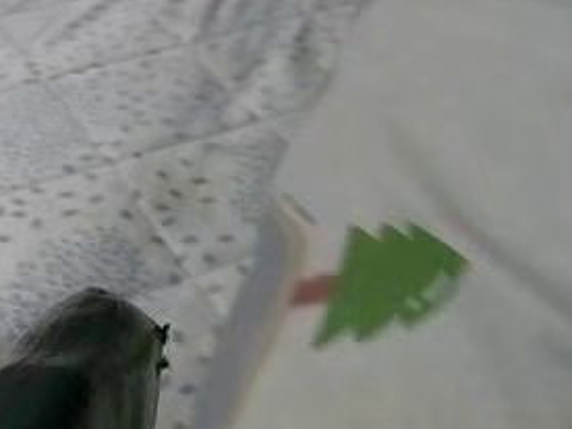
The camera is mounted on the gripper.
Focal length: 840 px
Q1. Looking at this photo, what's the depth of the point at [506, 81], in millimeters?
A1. 242 millimeters.

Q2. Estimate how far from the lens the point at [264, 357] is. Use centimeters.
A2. 22.8 centimeters.

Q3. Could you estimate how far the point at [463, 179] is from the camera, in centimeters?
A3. 22.2 centimeters.

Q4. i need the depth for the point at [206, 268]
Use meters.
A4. 0.422 meters.

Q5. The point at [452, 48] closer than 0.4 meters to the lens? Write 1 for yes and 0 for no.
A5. 1

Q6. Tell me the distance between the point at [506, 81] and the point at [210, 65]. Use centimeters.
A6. 35.2 centimeters.

